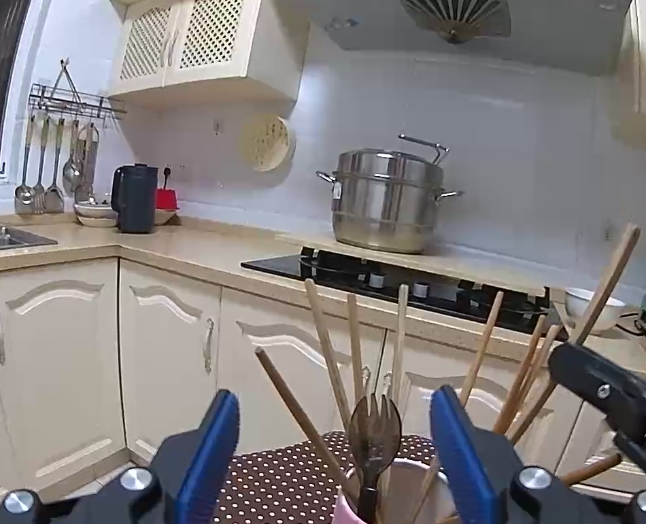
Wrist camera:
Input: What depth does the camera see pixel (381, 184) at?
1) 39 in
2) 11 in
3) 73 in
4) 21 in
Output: 1
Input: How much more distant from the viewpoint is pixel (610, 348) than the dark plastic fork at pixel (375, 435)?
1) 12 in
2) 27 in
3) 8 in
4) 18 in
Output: 4
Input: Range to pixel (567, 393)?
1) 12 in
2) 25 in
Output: 2
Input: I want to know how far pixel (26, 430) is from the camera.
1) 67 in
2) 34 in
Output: 2
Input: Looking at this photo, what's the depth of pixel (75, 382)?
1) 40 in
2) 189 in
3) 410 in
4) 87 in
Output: 1
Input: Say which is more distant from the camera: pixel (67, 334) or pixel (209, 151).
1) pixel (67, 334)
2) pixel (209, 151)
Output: 2
